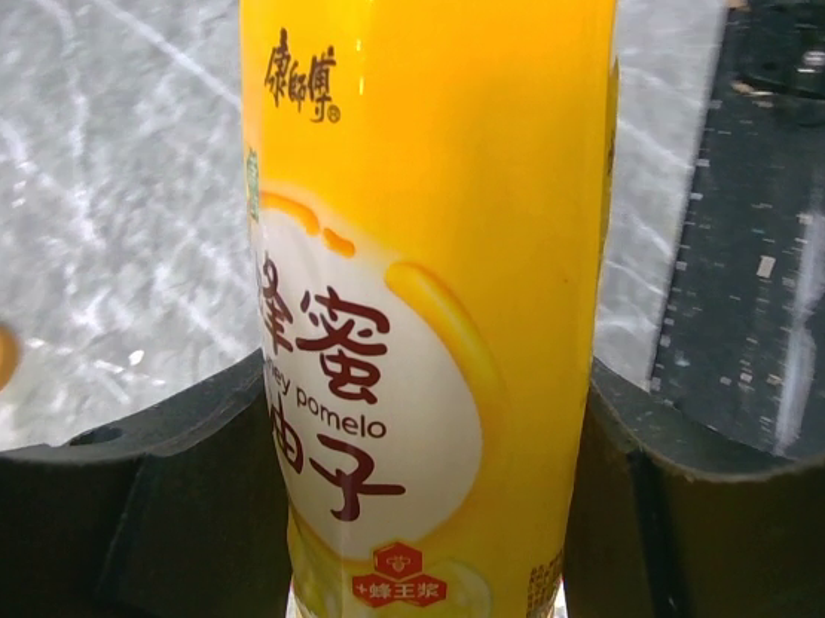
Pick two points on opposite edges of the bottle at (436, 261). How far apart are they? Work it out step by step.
Physical span ≈ 4.4 cm
Edge pixels: (256, 261), (599, 261)
Span in the image = 599 − 256 = 343 px
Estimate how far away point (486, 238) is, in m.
0.06
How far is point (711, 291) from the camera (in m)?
0.30
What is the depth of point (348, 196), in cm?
6.2
